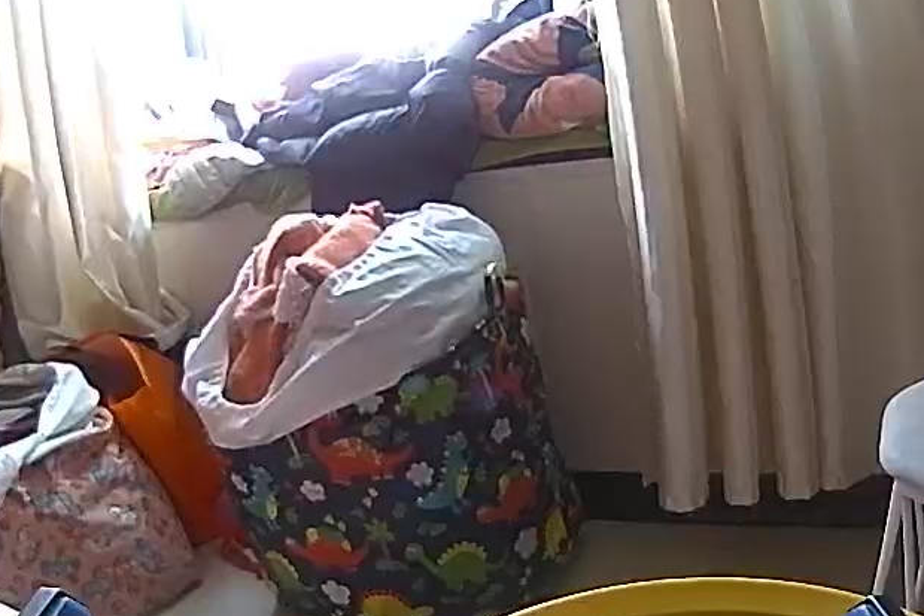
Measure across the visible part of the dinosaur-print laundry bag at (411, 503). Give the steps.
Real size ≈ 50.6 cm
Edge pixels: (278, 592), (547, 413)
Size in pixels = √((547 − 278)² + (592 − 413)²) = 323 px
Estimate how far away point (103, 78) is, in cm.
169.6
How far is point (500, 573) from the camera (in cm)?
129.2
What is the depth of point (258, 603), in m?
1.52
